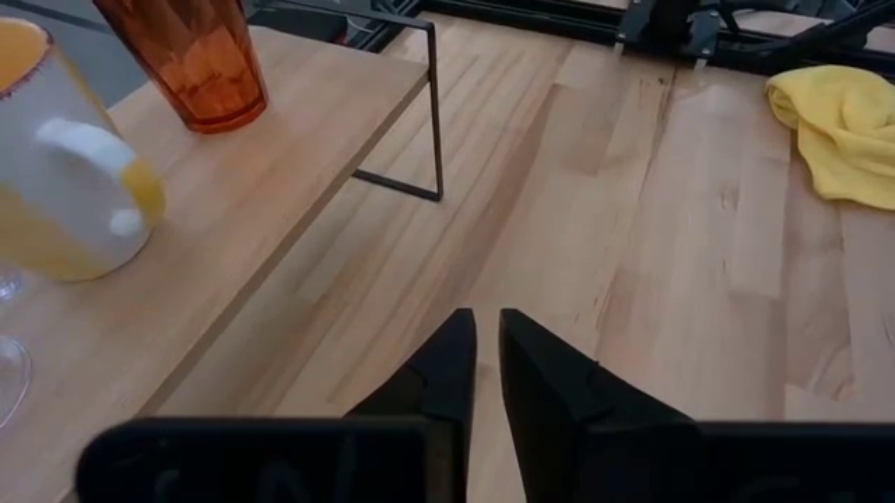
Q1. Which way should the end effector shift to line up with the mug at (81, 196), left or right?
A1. left

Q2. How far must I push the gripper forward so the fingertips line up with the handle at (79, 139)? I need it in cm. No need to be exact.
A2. 8

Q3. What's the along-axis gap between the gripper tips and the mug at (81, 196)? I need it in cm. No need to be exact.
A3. 9

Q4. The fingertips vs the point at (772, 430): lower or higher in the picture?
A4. higher

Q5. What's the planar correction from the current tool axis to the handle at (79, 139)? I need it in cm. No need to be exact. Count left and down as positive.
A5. (+15, -4)

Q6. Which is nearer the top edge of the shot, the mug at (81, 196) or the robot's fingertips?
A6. the mug at (81, 196)

